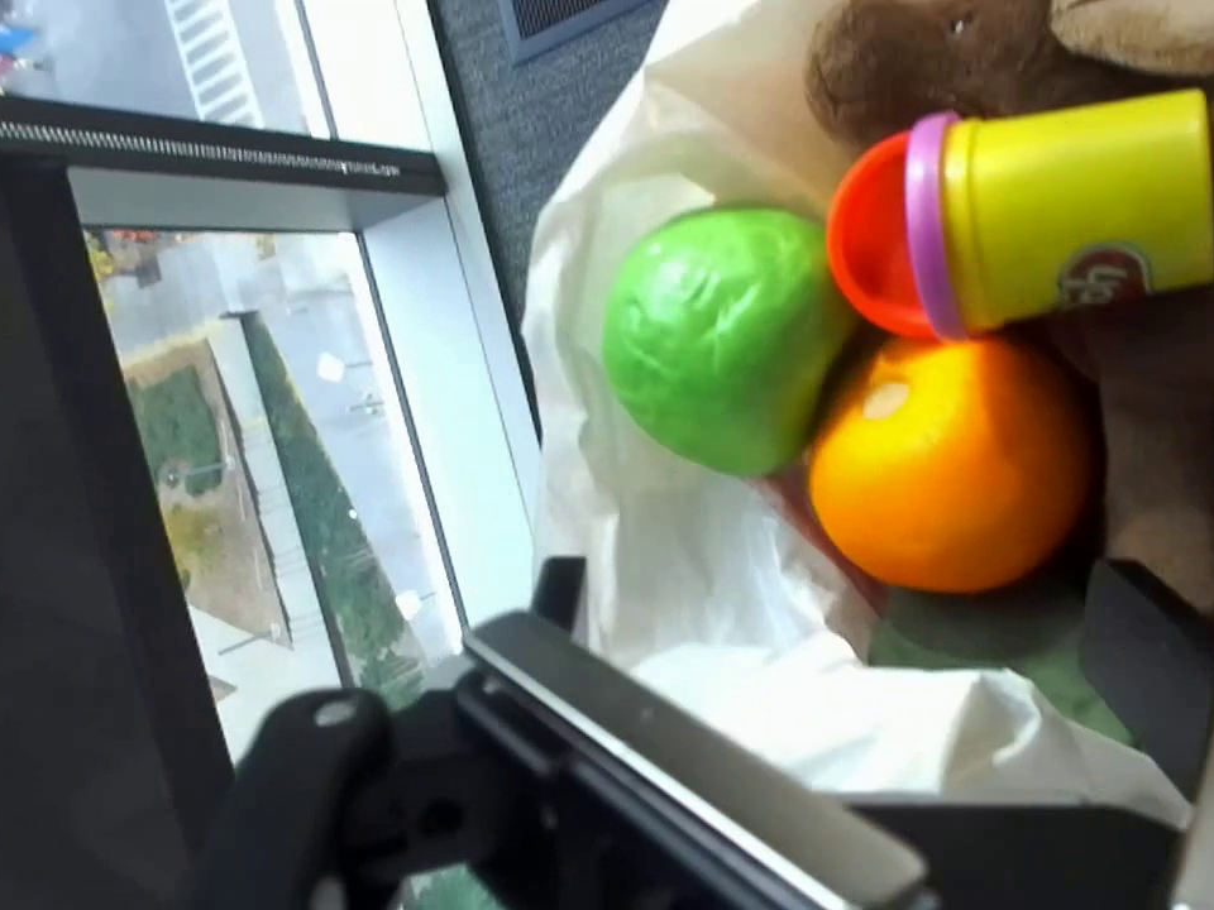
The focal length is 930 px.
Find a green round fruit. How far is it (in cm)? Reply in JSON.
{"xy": [722, 341], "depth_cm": 25.1}
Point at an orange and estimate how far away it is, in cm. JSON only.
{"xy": [952, 468], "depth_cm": 23.4}
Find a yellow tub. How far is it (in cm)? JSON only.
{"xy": [1085, 209], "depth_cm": 18.7}
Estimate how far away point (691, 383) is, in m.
0.259
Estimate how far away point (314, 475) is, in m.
1.369
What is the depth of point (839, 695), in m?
0.231
